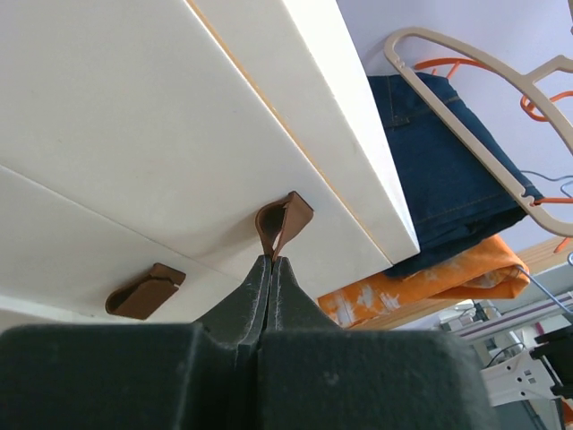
Edge to edge, how wide is the brown handle at pixel [279, 219]?
0.026 metres
How far is the brown handle at pixel [279, 219] from where the picture was taken?
0.155 metres
